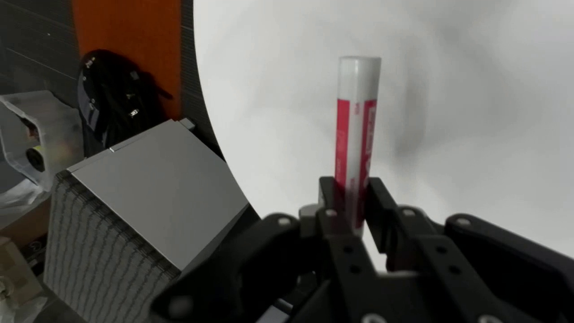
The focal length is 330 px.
[request] What's the camera depth reading for the surface at (415,93)?
[a] 56.3cm
[b] 8.1cm
[c] 15.5cm
[d] 29.6cm
[reply] d
[request] depth of the marker at (357,130)
[a] 14.9cm
[b] 70.6cm
[c] 32.5cm
[reply] a
[request] What distance is the surface at (463,139) from the camera at?
[a] 29.6cm
[b] 62.6cm
[reply] a
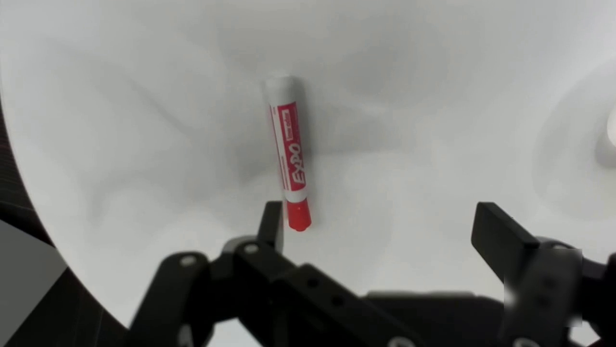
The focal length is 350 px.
[request] What's the camera depth reading for the surface at (596,21)?
[a] 86.3cm
[b] 37.8cm
[c] 25.1cm
[d] 57.2cm
[reply] c
[request] depth of the marker at (291,150)
[a] 65.5cm
[b] 105.4cm
[c] 40.7cm
[d] 25.3cm
[reply] d
[request] What distance is the surface at (526,112) from the camera at?
[a] 18.8cm
[b] 27.6cm
[reply] b
